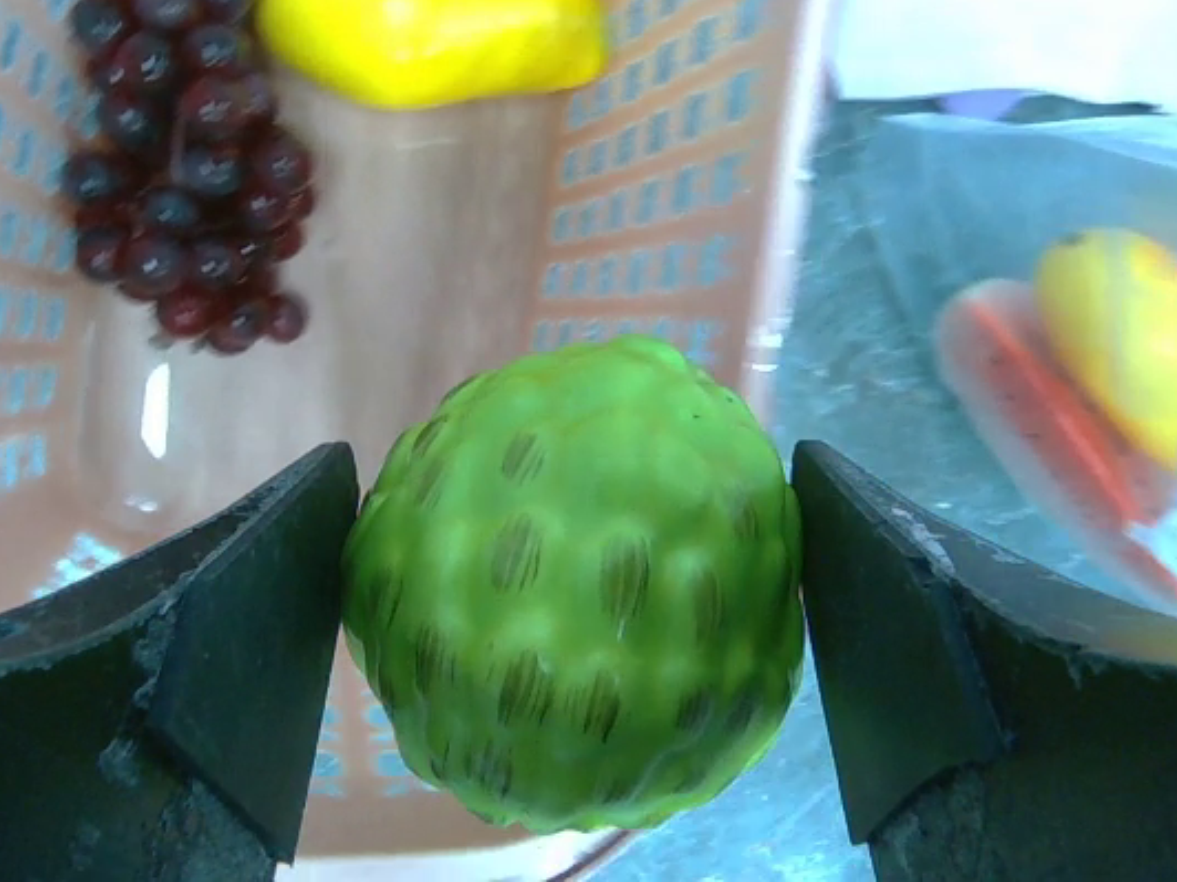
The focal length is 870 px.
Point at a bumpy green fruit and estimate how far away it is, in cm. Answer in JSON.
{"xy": [569, 562], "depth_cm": 10.6}
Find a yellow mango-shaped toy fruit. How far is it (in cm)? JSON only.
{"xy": [1144, 334], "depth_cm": 32.4}
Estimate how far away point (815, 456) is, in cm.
13.6
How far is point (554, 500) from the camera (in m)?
0.110
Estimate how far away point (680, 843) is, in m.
0.383
